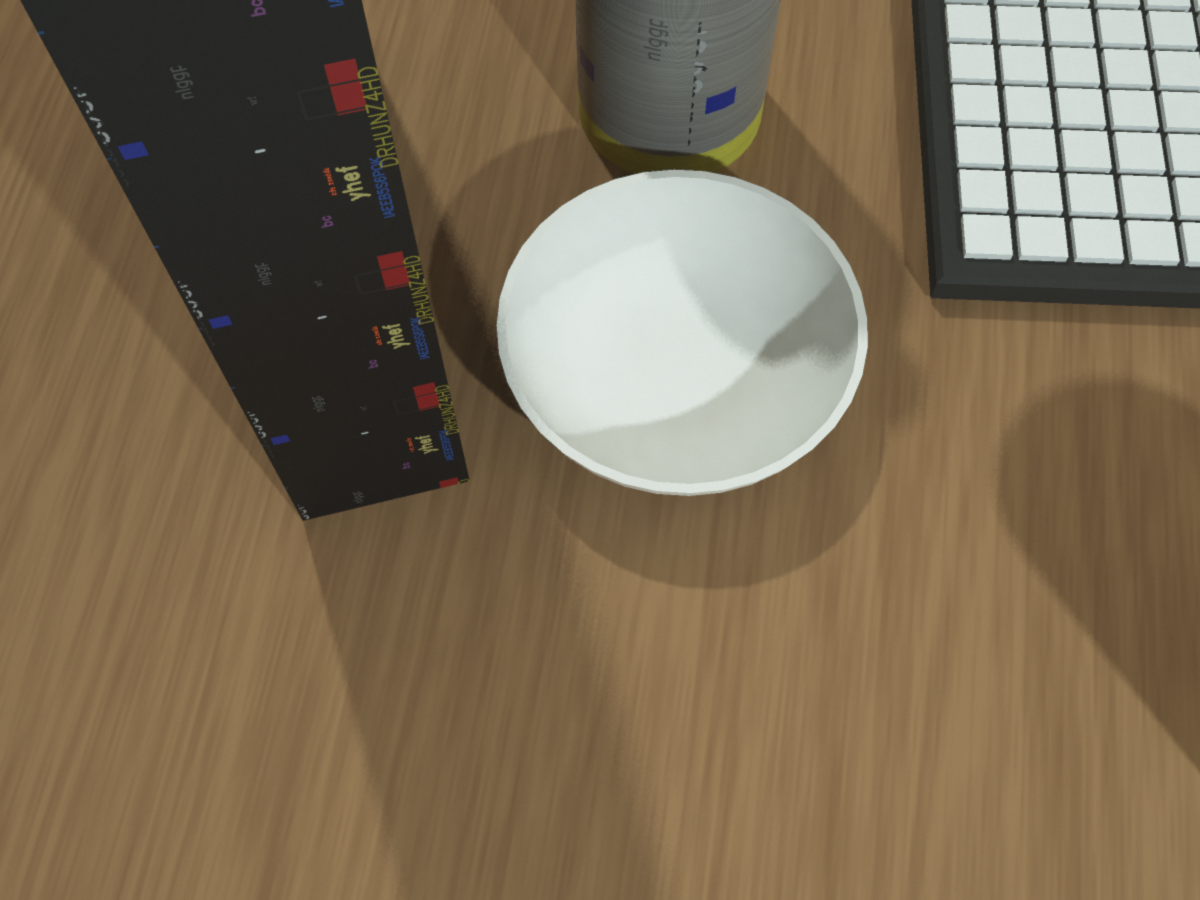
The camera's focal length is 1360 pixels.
The z-distance from the camera to pixel (560, 430) is 44.0cm.
The distance between the lens and the bowl at pixel (682, 332) is 47.2cm.
In camera coordinates, pixel (615, 120) has a depth of 48.2cm.
The distance between the lens and pixel (729, 637) is 43.1cm.
